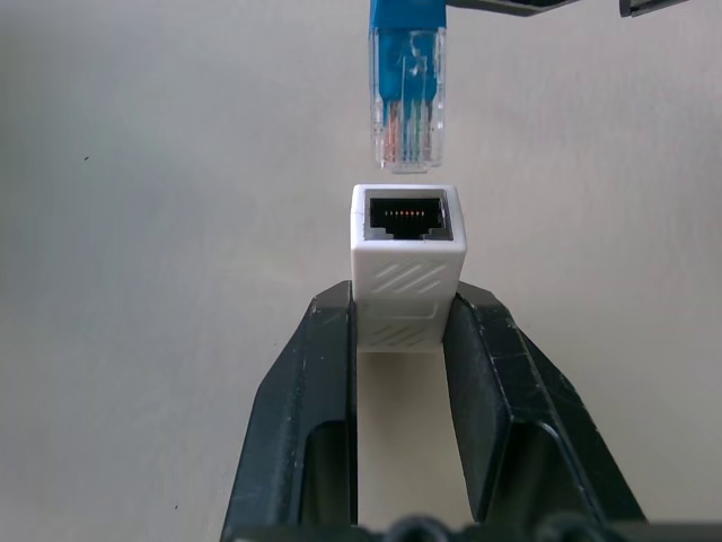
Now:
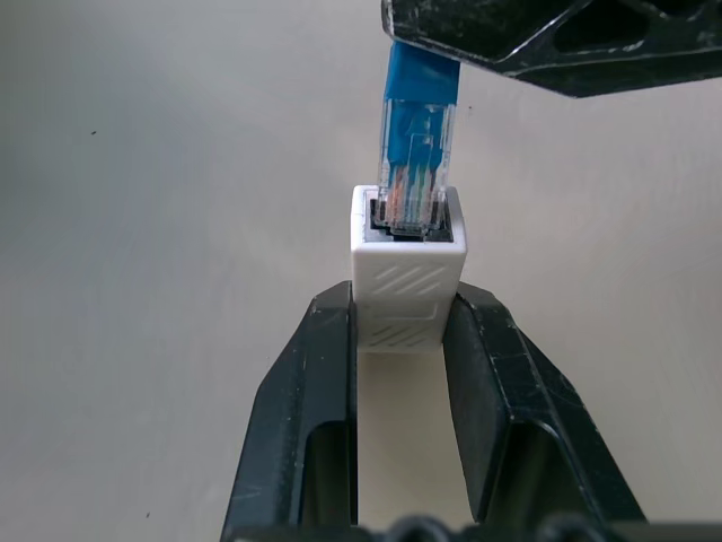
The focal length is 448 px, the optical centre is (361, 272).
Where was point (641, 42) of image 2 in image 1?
out of view
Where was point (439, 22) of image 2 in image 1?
out of view
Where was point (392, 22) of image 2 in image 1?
out of view
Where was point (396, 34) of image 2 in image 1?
out of view
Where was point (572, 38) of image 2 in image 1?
out of view
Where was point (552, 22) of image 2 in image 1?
out of view
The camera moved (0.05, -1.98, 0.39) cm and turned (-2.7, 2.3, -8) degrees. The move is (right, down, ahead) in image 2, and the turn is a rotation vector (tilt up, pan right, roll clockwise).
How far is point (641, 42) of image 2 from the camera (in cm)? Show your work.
In image 1: out of view, so can't triangulate
Estimated depth ≈ 5.8 cm
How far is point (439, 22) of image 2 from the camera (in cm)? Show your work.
In image 1: out of view, so can't triangulate
Estimated depth ≈ 6.1 cm
